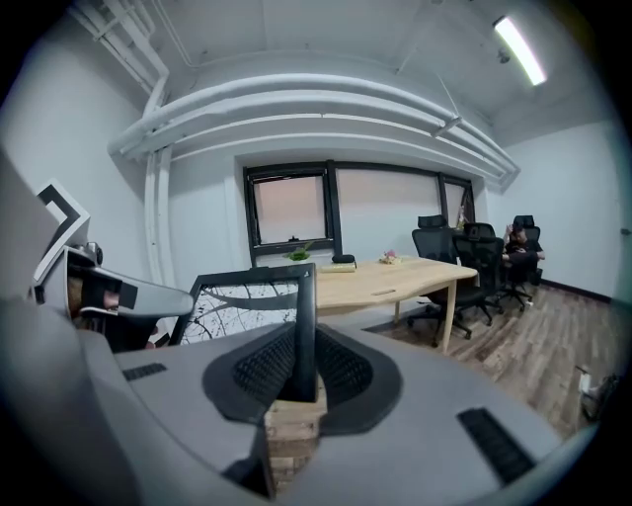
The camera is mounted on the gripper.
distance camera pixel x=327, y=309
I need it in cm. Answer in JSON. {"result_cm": 55.9}
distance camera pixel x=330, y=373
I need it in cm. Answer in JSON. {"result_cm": 8.3}
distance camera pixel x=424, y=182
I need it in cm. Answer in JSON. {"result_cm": 170.0}
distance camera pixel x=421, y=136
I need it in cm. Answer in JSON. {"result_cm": 121.3}
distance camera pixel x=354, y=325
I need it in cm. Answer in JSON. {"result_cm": 143.0}
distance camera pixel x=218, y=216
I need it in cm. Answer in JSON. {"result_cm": 115.5}
